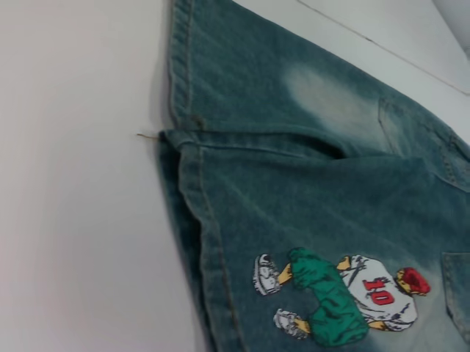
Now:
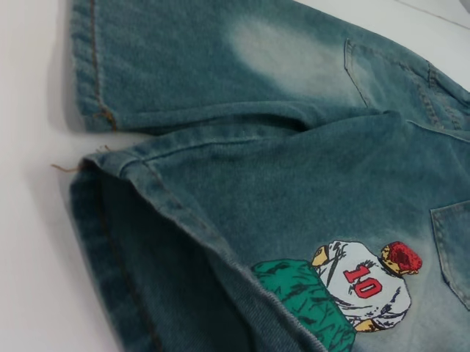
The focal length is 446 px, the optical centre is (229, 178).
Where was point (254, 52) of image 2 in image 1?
[304, 94]
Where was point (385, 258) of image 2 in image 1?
[399, 278]
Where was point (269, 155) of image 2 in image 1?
[312, 173]
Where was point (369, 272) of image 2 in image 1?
[384, 286]
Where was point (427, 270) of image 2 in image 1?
[434, 296]
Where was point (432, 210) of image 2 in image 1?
[443, 253]
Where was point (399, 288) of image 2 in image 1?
[408, 304]
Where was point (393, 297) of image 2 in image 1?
[403, 309]
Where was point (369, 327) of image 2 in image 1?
[380, 326]
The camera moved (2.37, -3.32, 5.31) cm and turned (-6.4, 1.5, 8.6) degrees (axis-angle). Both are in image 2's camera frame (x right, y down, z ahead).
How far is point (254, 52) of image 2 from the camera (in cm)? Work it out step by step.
Same point in image 1: (304, 94)
Lens distortion: small
Without the rotation = (304, 94) rotated by (6.4, -1.5, -8.6) degrees = (277, 32)
Shift in x = 277 - 254 = 23 px
Pixels from centre = 277 - 229 = 48 px
Depth = (focal length · move right - pixels from centre · move ahead) / shift = (446 · 2.37 - 48 · 5.31) / 23 = (1057.02 - 254.88) / 23 = 802.14 / 23 = 34.9 cm
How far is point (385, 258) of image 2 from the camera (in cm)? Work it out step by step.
Same point in image 1: (399, 278)
Lens distortion: small
Without the rotation = (399, 278) rotated by (6.4, -1.5, -8.6) degrees = (392, 201)
Shift in y = 201 - 258 = -57 px
Pixels from centre = 201 - 178 = 23 px
Depth = (focal length · move down - pixels from centre · move ahead) / shift = (446 · (-3.32) - 23 · 5.31) / (-57) = (-1480.72 - 122.13) / (-57) = -1602.85 / (-57) = 28.1 cm
